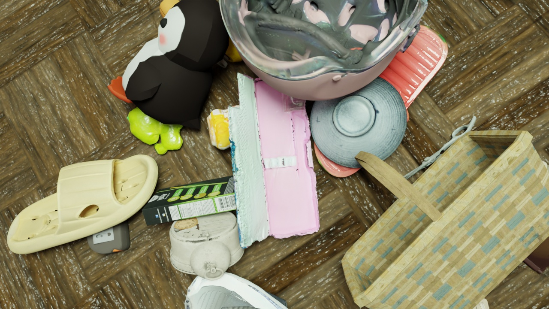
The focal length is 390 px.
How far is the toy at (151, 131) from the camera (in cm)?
63.6
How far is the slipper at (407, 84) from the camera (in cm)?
58.8
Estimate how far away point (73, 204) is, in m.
0.547
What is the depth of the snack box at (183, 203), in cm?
58.0
